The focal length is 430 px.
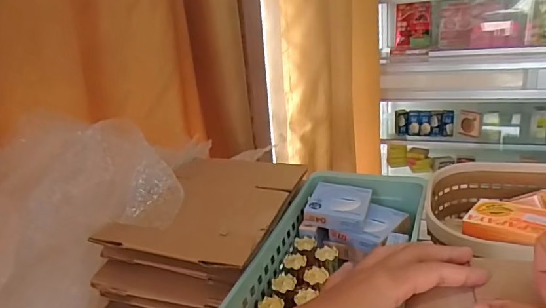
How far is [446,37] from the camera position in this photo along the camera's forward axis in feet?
6.096

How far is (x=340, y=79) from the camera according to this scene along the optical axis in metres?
1.131

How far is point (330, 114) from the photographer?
3.590ft

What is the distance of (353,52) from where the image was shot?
1.330 metres

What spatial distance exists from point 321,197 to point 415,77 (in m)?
1.502

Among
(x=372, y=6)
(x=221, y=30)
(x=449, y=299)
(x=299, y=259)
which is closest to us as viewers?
(x=449, y=299)

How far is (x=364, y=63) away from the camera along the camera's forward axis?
1391 millimetres

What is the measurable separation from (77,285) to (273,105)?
0.724 metres

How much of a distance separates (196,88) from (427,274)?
1.855 ft

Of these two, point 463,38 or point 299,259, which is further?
point 463,38

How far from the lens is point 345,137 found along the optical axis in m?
1.181

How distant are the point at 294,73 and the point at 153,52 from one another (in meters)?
0.463

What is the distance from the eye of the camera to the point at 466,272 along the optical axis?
0.872 ft

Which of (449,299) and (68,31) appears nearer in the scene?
(449,299)

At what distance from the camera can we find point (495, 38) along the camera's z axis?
1.603 m

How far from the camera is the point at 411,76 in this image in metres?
1.819

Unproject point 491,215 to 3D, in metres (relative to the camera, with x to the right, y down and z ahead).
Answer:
(0.189, 0.053, 0.372)

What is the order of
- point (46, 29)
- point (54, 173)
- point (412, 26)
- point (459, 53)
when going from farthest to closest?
point (412, 26) > point (459, 53) > point (46, 29) > point (54, 173)

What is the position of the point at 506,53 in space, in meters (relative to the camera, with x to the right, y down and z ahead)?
(0.873, -0.376, 1.603)

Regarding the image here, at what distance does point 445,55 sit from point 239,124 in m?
1.300

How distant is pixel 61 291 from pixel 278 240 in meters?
0.211

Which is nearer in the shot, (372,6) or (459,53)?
(372,6)

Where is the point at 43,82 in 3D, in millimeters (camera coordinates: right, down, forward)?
(-304, -95, 568)
